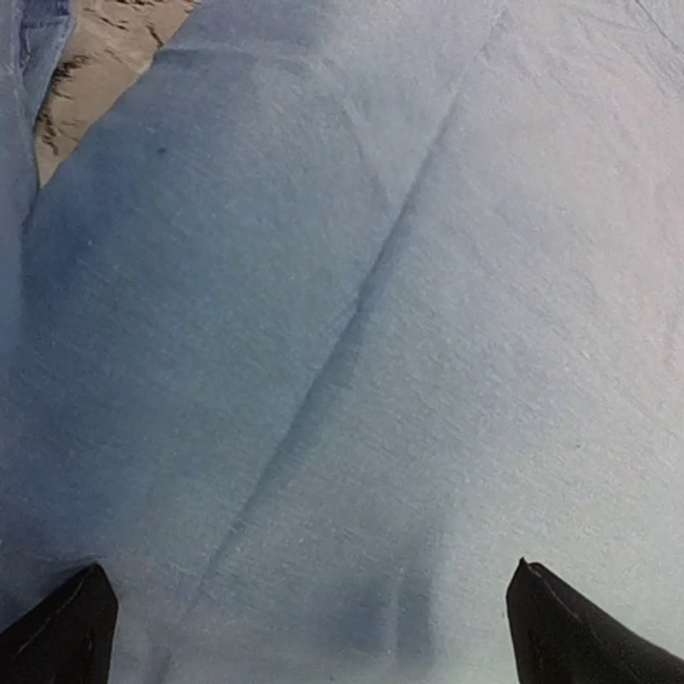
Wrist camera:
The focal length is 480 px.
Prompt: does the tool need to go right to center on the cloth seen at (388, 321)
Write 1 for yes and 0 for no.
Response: 1

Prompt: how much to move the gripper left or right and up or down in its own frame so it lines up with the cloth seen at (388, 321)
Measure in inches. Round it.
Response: 1 in right and 2 in up

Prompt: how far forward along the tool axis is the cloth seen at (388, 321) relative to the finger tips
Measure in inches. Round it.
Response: ~2 in

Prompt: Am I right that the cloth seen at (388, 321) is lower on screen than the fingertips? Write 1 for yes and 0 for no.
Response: 0

